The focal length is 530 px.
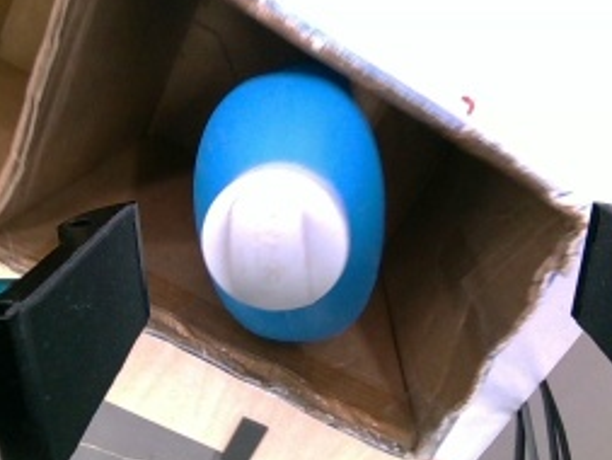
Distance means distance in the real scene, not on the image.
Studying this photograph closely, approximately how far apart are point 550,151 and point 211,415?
28.9cm

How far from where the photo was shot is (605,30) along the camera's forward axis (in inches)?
10.81

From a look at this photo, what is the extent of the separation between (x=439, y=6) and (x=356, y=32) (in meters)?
0.045

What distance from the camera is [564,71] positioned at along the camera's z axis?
0.283 metres

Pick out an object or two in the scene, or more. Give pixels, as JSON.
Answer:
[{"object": "white cap", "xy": [276, 238]}, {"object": "box", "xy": [431, 291]}, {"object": "bottle", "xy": [291, 202]}]

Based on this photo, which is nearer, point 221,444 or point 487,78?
point 487,78

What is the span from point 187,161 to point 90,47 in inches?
5.11

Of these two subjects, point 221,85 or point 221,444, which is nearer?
point 221,85

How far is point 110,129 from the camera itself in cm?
22.4

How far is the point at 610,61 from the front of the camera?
0.280 meters

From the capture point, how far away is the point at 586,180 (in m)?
0.303

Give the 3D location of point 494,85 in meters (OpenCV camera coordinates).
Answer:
(0.105, -0.080, 0.287)

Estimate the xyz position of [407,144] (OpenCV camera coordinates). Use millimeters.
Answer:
(59, -50, 305)

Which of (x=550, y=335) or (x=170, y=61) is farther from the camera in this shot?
(x=550, y=335)

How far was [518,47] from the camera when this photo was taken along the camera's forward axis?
0.916ft

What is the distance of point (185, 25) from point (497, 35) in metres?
0.166

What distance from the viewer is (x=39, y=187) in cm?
17.8

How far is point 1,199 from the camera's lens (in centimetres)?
15.5
